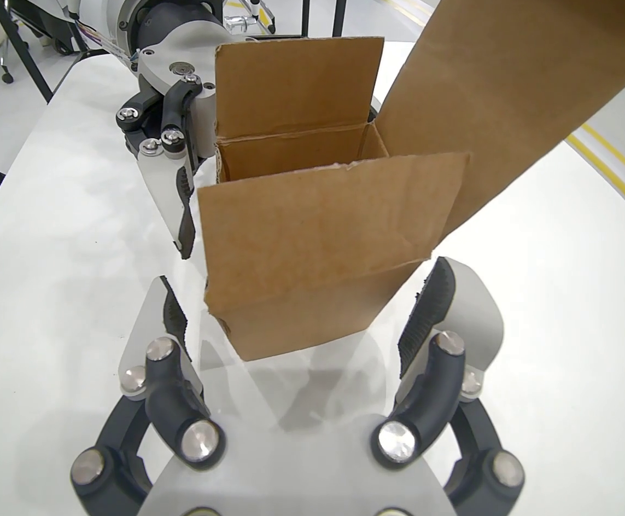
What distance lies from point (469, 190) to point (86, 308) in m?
0.218

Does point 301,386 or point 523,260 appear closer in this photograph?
point 301,386

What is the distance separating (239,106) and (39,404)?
0.612 feet

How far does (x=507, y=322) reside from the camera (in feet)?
0.591

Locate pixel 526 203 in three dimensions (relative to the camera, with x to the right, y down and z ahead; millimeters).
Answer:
(201, -50, 244)

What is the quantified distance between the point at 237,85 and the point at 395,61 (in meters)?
0.399

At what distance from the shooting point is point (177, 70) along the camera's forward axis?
13.0 cm

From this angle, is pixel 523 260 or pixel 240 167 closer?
pixel 240 167

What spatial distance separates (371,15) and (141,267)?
314.6 centimetres

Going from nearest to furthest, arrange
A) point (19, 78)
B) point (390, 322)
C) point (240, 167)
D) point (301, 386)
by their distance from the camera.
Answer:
point (240, 167)
point (301, 386)
point (390, 322)
point (19, 78)

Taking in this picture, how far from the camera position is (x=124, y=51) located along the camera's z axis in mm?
163

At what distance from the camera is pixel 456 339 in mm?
78

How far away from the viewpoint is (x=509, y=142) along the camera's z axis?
75 millimetres

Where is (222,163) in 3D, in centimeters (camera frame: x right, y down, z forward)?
(-4.3, -4.2, 11.8)

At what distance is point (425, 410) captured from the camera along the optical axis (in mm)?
64

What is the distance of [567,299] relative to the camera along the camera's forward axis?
0.193 meters

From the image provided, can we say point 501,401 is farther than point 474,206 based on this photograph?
Yes

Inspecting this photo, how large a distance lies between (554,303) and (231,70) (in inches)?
9.89

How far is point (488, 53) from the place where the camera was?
7.4 centimetres

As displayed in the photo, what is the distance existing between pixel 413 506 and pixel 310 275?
0.057 m

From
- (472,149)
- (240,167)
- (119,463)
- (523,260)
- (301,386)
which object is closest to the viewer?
(119,463)

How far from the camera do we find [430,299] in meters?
0.094

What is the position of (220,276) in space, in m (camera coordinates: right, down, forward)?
(-0.027, 0.006, 0.074)
